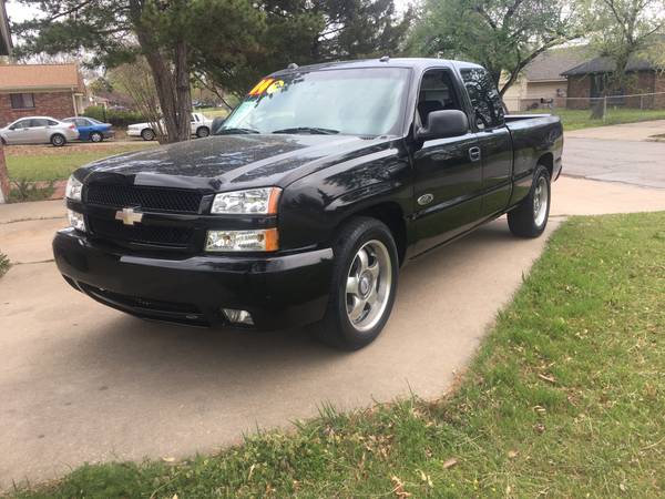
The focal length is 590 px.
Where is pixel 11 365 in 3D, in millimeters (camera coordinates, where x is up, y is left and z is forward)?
(-745, 2064, 3764)

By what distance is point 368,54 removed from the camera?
20219 millimetres

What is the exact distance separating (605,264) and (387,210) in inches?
95.9

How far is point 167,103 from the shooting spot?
50.6ft

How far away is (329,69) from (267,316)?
2557 millimetres

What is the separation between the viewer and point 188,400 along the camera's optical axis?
326 cm

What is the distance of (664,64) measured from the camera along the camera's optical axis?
30828mm

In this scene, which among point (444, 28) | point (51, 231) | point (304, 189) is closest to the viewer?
point (304, 189)

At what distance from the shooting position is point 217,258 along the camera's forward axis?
3.00 m

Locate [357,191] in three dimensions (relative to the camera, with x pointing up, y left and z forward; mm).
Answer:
(345, -148, 3469)

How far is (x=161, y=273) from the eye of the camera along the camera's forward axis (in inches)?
121

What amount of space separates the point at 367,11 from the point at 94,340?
19725 millimetres

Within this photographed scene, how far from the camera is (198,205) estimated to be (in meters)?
3.04

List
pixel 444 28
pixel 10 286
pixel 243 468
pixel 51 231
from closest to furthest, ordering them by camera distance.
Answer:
pixel 243 468 → pixel 10 286 → pixel 51 231 → pixel 444 28

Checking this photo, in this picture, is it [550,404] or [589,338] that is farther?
[589,338]

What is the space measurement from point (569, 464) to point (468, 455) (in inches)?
17.4

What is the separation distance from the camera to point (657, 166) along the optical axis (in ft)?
41.9

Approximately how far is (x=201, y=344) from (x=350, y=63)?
2.57m

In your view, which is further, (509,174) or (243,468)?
(509,174)

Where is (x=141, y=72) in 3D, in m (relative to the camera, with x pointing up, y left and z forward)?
(5.92, 6.40, 19.59)

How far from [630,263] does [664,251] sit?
569 millimetres

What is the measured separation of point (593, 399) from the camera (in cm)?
309
